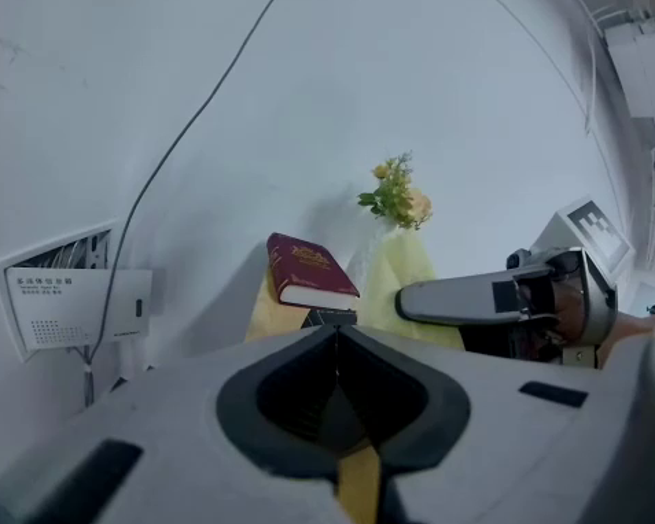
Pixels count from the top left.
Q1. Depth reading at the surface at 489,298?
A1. About 10.7 cm.

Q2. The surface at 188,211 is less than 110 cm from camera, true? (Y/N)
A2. Y.

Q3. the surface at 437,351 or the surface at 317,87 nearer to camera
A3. The surface at 437,351.

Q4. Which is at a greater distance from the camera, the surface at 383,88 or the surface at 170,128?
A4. The surface at 383,88.

